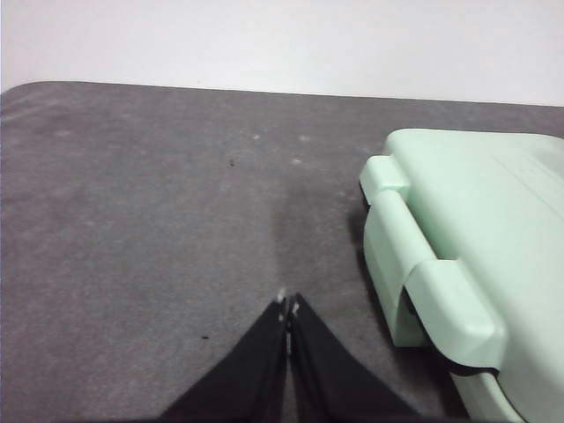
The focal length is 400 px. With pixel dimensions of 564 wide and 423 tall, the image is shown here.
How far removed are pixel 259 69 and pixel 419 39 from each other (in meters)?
0.27

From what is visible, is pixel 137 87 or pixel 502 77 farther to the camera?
pixel 502 77

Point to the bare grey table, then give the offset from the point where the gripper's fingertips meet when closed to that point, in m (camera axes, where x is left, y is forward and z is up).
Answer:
[159, 229], offset (0.110, 0.215, 0.015)

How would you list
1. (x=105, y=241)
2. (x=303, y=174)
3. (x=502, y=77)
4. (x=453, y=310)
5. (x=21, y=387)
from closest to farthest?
(x=453, y=310) < (x=21, y=387) < (x=105, y=241) < (x=303, y=174) < (x=502, y=77)

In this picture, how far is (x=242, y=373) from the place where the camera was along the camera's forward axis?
0.08m

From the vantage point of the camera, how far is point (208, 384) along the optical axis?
0.08 metres

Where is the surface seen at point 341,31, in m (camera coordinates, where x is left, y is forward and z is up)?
(-0.085, 0.643, 0.289)

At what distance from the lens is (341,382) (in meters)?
0.07

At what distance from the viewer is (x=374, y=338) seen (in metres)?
0.26

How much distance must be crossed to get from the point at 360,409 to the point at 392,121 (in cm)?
58.8

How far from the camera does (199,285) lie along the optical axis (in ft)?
0.94

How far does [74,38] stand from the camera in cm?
62.1

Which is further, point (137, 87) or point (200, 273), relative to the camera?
point (137, 87)

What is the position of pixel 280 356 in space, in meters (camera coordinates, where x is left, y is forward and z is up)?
(0.002, 0.100, -0.036)

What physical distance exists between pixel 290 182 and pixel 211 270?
156 millimetres

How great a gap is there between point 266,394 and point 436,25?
2.301 ft

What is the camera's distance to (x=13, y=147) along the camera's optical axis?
1.462 feet

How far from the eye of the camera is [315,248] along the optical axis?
1.091 feet
